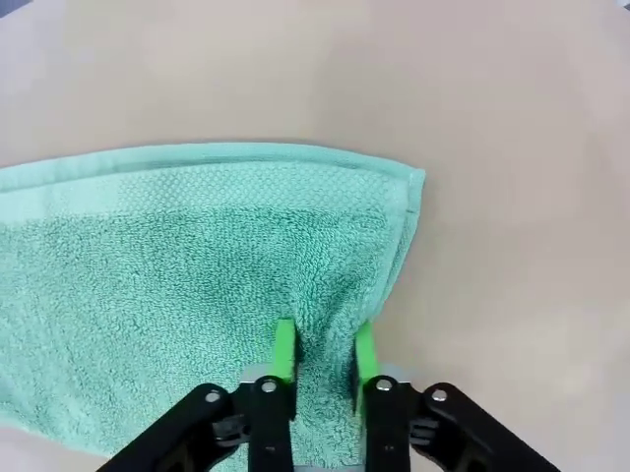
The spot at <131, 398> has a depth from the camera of 154 mm.
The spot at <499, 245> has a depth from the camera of 146 mm.
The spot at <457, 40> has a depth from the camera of 127 mm.
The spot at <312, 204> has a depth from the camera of 131 mm.
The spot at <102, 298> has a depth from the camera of 152 mm.
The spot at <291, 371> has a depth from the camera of 111 mm.
